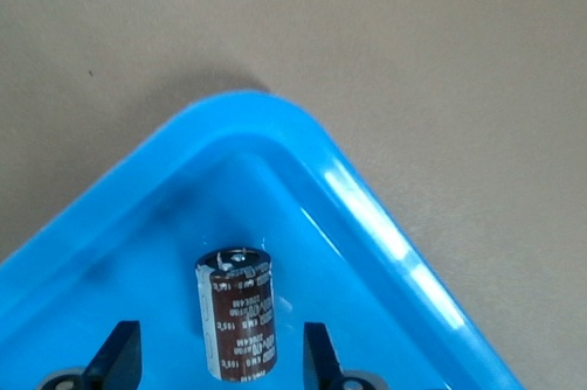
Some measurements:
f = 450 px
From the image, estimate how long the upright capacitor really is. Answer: 5.2 centimetres.
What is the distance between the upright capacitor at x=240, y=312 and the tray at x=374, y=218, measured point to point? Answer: 6.0 centimetres.
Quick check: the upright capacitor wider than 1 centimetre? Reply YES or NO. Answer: YES.
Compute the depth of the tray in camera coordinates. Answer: 16.3 centimetres.
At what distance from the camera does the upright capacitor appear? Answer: 16.8 centimetres.
